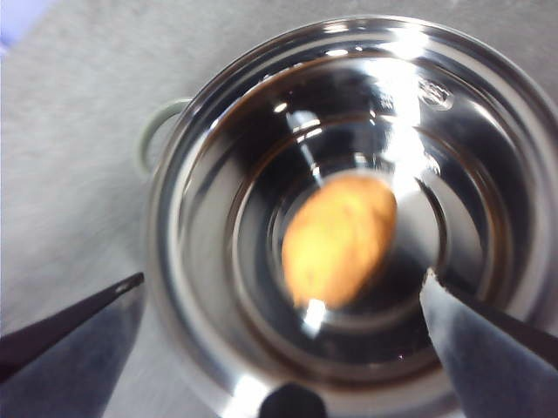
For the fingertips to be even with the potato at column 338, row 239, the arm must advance 9.6 cm.
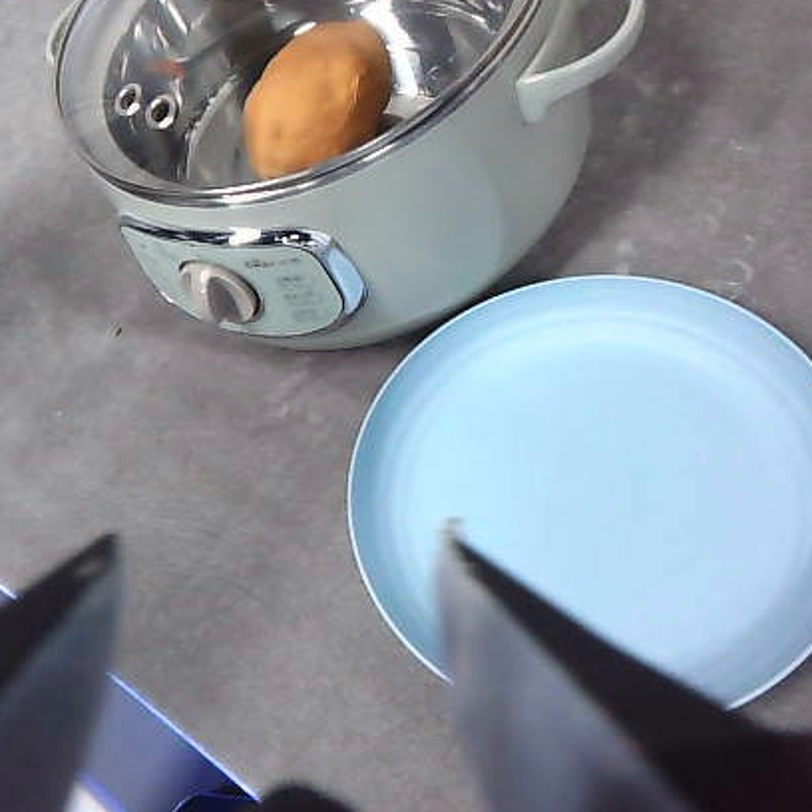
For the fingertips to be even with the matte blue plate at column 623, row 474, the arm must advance 22.7 cm.
